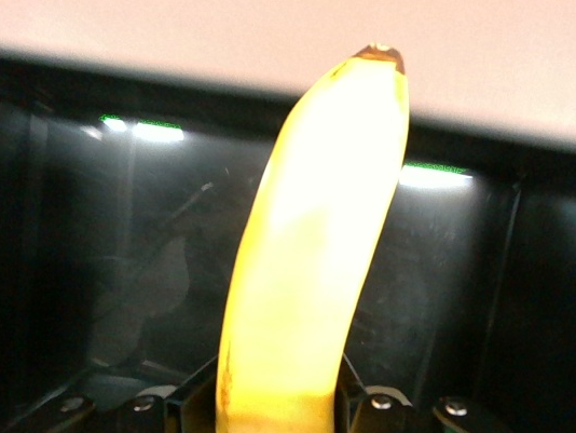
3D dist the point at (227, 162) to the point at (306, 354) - 173 mm
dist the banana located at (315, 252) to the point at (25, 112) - 231 mm
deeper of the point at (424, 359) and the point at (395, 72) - the point at (424, 359)
